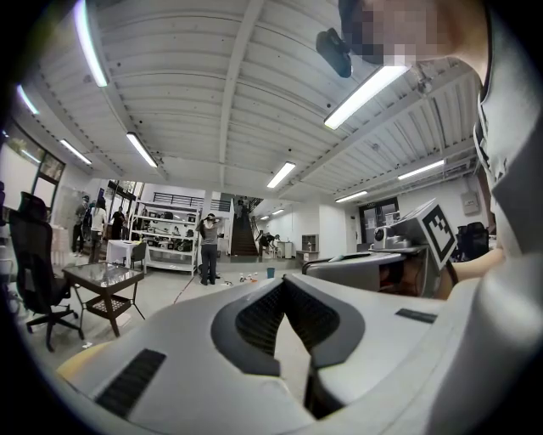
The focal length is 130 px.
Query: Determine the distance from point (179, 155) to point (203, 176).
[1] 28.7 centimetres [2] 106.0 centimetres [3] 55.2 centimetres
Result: [2]
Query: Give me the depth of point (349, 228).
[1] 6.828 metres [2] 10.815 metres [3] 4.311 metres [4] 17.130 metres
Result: [3]
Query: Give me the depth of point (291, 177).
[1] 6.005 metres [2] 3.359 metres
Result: [2]
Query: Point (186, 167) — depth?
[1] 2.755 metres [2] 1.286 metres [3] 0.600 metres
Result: [1]
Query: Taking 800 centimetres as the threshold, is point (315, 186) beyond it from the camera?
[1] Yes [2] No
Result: [2]
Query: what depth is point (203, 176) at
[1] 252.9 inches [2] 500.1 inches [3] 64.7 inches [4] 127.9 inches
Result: [4]
